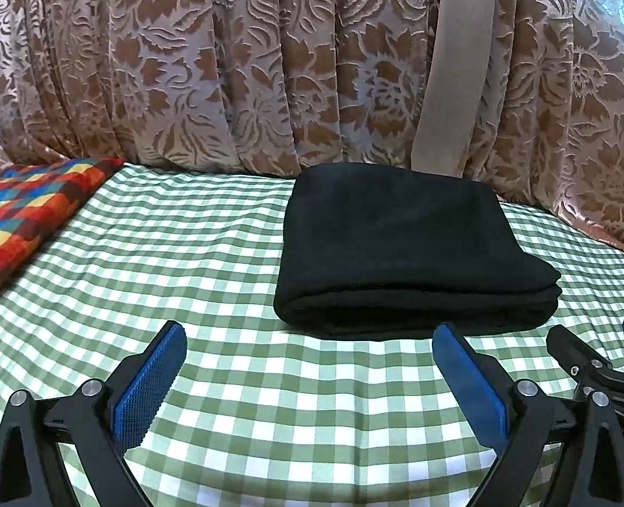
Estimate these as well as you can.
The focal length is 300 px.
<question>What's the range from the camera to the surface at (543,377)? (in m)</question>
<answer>0.210</answer>
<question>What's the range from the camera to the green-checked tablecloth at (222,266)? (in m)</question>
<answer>0.325</answer>
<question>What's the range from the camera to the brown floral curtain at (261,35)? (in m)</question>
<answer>0.341</answer>
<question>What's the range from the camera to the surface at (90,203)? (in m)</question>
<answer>0.420</answer>
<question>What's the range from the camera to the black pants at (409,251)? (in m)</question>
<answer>0.261</answer>
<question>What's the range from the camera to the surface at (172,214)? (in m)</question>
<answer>0.418</answer>
